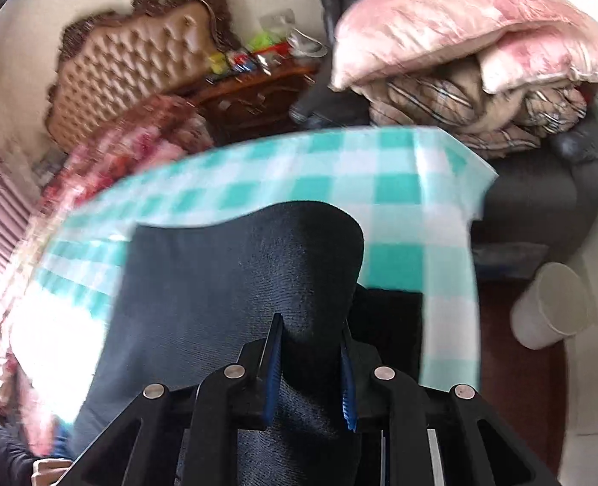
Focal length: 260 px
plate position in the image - Not in view.
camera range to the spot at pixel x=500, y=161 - 438 millimeters.
